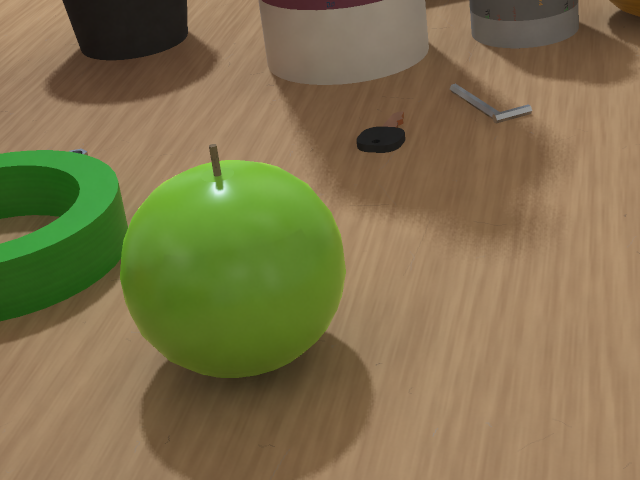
How far is the hex key at <488, 108> from where the picture was taken (cm)? Maybe 59.2 cm.
how far away is the hex key at <488, 108> from the surface at <414, 382>
In cm, please. ~21.6 cm
For the surface at <119, 27> and the surface at <60, 186>, which is farther from the camera? the surface at <119, 27>
Find the real distance, not the image one, between the surface at <166, 169> and the surface at <462, 141>. In cm, please. ~13.5 cm
Who is nearer to the camera, the surface at <462, 141> or the surface at <108, 288>? The surface at <108, 288>, it seems.
What's the length of the vector from the surface at <119, 27> to the surface at <60, 186> (cm)? Best guess: 19.8 cm.
Tell me the distance from the camera to the surface at <166, 169>. In cm, please. It's about 58.3 cm away.
I want to know how far the surface at <414, 382> is from the camera. In cm, please. Around 41.0 cm.
